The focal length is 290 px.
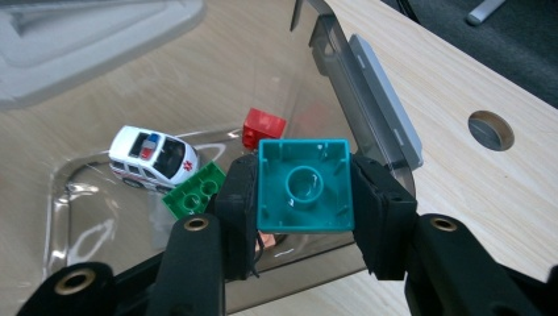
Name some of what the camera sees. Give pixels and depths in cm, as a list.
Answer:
- teal brick (303, 186): 9.7 cm
- green brick (195, 190): 21.7 cm
- red brick (263, 127): 23.1 cm
- toy car (154, 157): 20.8 cm

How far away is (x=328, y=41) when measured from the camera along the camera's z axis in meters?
0.158

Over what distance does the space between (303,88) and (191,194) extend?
0.112 metres

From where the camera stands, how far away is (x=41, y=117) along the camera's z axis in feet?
0.846

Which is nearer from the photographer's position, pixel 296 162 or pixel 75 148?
pixel 296 162

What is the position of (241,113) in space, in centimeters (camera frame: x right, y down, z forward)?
(-3.6, -4.3, 27.8)

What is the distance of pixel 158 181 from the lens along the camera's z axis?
0.708 feet

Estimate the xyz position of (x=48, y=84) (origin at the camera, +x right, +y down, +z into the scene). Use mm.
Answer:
(-211, -67, 260)

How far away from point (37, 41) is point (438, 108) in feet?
1.363

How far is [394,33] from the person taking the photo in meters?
0.351

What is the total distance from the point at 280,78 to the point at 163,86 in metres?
0.119

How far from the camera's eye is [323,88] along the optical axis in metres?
0.172

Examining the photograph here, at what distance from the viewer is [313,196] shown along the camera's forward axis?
95mm

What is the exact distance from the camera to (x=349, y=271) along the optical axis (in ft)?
0.342

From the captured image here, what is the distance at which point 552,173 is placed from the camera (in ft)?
0.939

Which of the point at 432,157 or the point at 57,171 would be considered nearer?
the point at 57,171

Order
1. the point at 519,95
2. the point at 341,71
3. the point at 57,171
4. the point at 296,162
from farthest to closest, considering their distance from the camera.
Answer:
1. the point at 519,95
2. the point at 57,171
3. the point at 341,71
4. the point at 296,162

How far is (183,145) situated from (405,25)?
31.3 centimetres
